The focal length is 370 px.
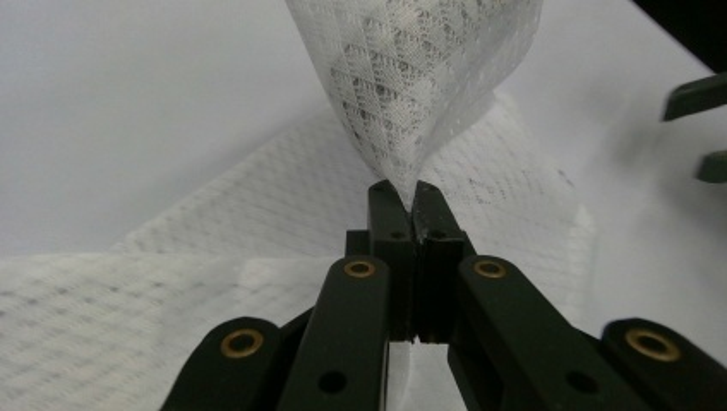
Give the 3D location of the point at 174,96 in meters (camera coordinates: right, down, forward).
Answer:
(-0.087, -0.050, 0.169)

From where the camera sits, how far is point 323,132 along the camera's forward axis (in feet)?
0.61

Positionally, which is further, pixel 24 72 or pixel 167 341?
pixel 24 72

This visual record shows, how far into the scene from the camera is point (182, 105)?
0.554 ft

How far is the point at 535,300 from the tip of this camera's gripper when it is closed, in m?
0.05

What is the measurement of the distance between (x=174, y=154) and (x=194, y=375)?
12.9 centimetres

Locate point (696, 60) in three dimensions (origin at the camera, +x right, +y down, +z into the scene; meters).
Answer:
(0.317, -0.138, 0.352)

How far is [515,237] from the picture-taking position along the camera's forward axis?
0.650 ft

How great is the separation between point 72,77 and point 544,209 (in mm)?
242

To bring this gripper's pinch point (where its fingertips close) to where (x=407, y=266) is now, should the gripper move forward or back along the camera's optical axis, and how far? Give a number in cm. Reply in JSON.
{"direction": "back", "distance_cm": 2.6}

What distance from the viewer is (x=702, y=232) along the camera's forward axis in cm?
25.0

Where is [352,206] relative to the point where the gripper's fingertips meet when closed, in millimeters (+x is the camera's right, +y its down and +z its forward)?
(-15, -2, 63)

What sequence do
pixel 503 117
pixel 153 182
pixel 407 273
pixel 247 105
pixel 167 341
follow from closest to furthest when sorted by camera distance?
pixel 407 273 < pixel 167 341 < pixel 153 182 < pixel 247 105 < pixel 503 117

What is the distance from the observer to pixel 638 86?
11.62 inches

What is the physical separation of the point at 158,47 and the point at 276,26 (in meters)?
0.06

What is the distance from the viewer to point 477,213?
0.20 meters

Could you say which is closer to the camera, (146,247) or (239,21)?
(146,247)

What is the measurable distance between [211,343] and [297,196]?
0.11 m

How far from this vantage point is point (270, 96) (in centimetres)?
18.5

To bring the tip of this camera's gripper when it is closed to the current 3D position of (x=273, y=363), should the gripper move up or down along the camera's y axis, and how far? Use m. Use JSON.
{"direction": "down", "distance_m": 0.022}

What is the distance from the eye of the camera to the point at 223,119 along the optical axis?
172mm

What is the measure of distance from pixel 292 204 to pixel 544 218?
0.465 ft

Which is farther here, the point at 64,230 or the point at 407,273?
the point at 64,230

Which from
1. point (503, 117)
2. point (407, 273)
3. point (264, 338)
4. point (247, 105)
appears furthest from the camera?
point (503, 117)

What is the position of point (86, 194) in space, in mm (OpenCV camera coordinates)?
(-107, -4, 142)

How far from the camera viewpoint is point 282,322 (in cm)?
14.5

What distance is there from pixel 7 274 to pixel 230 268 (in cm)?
7.1
